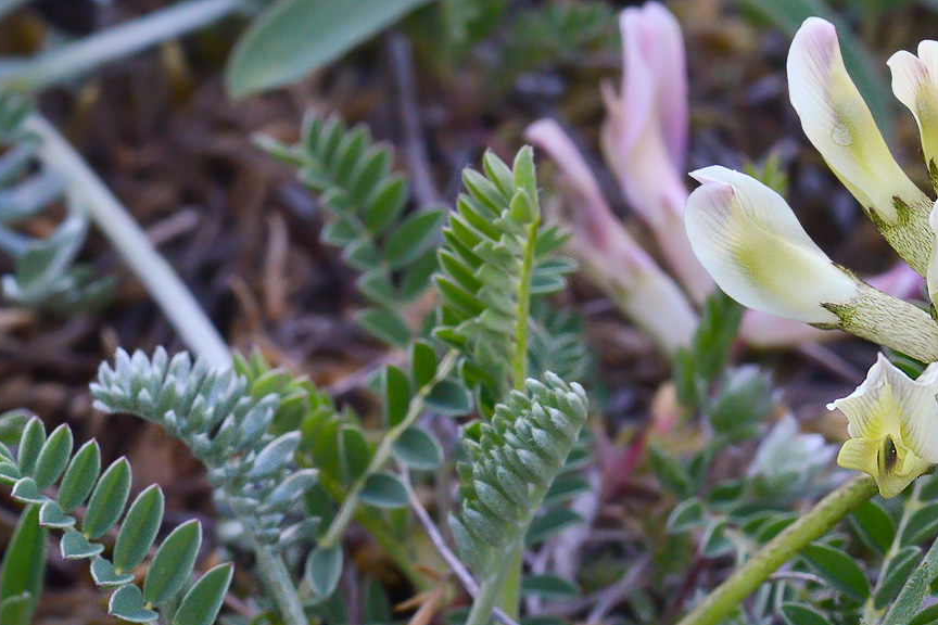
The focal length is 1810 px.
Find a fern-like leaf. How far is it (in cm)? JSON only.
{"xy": [495, 269], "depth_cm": 15.8}
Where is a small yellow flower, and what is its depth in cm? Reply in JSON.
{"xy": [898, 424], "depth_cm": 13.8}
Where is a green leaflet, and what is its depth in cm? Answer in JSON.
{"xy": [334, 13], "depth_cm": 24.0}
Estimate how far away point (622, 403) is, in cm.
22.2
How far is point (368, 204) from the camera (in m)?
0.190
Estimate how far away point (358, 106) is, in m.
0.251
